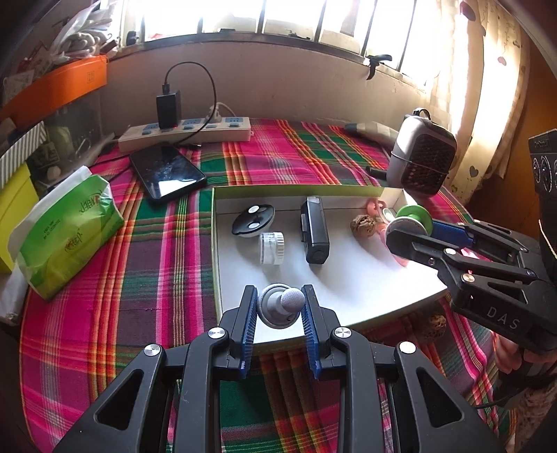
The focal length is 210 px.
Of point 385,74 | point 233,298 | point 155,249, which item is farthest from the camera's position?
point 385,74

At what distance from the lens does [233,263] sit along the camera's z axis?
0.18 metres

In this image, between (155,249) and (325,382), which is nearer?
(325,382)

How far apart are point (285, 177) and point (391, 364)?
0.836 ft

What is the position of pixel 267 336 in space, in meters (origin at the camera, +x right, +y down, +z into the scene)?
(-0.008, 0.071, 0.142)

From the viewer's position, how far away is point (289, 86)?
42.9cm

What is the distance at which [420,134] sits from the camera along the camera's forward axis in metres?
0.23

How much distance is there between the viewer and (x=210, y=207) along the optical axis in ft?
0.73

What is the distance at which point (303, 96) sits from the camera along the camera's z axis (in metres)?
0.46

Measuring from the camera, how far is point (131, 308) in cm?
13.7

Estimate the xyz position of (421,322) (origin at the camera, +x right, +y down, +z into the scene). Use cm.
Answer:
(13.8, 8.2, 16.2)

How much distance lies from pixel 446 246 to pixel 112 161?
45.2cm

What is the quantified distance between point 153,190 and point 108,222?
72 millimetres

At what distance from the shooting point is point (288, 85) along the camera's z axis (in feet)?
1.40

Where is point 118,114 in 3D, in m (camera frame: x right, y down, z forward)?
(-0.383, -0.293, 0.342)

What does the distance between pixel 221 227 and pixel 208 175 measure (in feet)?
0.33

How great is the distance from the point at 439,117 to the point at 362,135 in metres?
0.25

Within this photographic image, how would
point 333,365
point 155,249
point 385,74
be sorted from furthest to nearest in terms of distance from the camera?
point 385,74 → point 155,249 → point 333,365

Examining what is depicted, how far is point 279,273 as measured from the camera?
0.18 metres

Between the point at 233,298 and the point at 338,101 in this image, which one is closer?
the point at 233,298

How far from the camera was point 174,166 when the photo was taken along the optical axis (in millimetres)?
255
